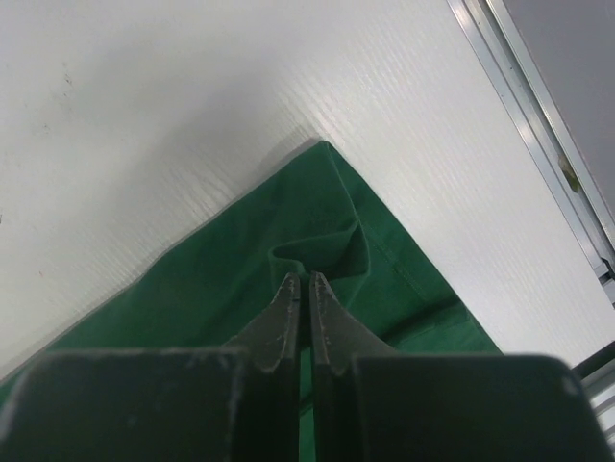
### What's the distance to the surface at (152, 144) from the camera position, in centimeters?
22.3

### whether the surface at (590, 383) is farther from the viewer than the surface at (568, 412)
(Y/N)
Y

### Which one is more distant from the lens: the surface at (328, 209) or the surface at (491, 444)?
surface at (328, 209)

### Find out if the surface at (467, 201) is farther than 40 cm from the camera
(Y/N)
N

